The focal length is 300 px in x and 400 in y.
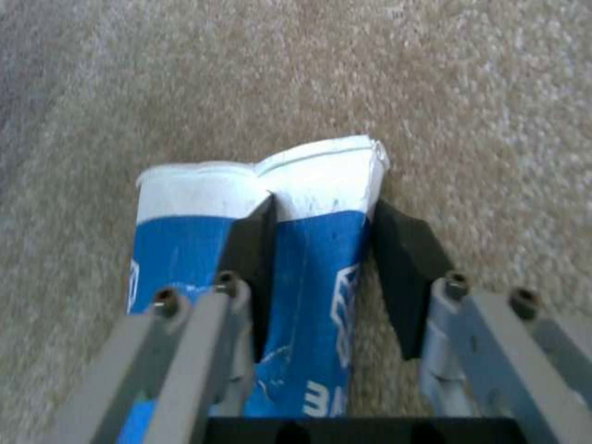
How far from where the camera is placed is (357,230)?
120 millimetres

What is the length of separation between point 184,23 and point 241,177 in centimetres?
10.5

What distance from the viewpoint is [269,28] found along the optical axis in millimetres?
176

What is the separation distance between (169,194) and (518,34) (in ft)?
0.599

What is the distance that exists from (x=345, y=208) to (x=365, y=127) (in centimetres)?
4.3

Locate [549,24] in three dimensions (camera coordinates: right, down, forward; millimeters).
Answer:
(119, -70, 140)

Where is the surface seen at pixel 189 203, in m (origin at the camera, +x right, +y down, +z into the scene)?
(-0.055, -0.006, 0.151)

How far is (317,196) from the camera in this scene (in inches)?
5.10

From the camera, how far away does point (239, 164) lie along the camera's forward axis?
6.18 inches

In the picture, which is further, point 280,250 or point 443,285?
point 280,250

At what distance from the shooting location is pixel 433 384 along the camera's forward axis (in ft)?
0.284

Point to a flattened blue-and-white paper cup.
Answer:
(311, 262)

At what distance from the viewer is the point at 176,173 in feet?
0.525

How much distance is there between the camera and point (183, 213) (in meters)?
0.151

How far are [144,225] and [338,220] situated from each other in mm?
104

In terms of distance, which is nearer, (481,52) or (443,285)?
(443,285)

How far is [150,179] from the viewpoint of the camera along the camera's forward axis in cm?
16.5
